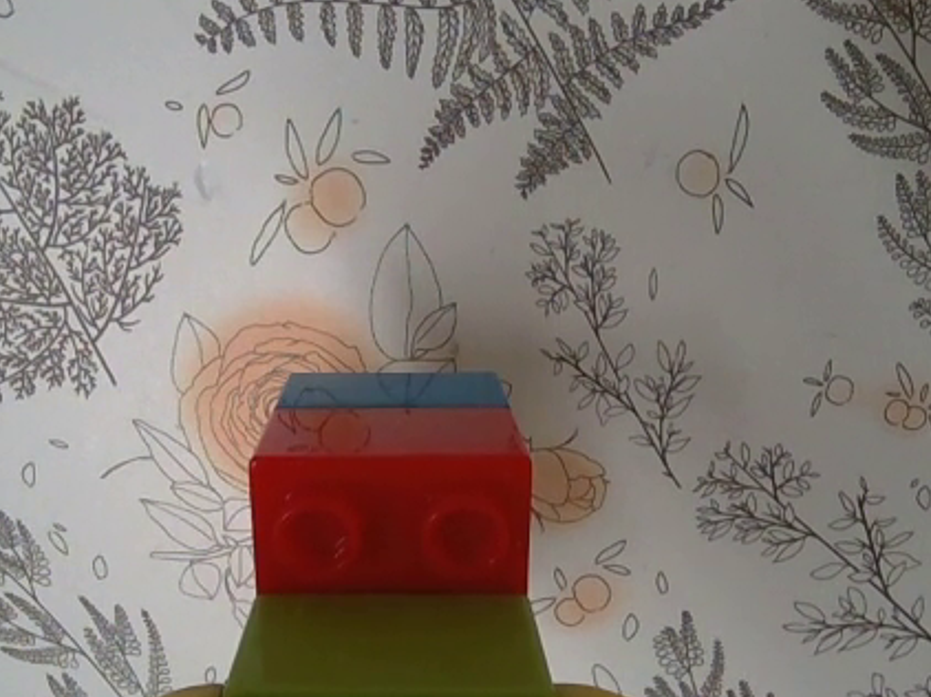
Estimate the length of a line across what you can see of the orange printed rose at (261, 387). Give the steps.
Actual span ~ 3.5 cm
Endpoints: (197, 452), (317, 332)
Apparent span = sqrt((317 - 197)**2 + (452 - 332)**2) = 170 px
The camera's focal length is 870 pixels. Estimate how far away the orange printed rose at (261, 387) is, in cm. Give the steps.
Depth = focal length * actual span / apparent span = 870 * 3.5 / 170 = 17.9 cm
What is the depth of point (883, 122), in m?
0.155
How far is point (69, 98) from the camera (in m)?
0.158
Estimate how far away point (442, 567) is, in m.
0.095
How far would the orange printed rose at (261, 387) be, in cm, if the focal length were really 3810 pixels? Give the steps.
Depth = focal length * actual span / apparent span = 3810 * 3.5 / 170 = 78.4 cm
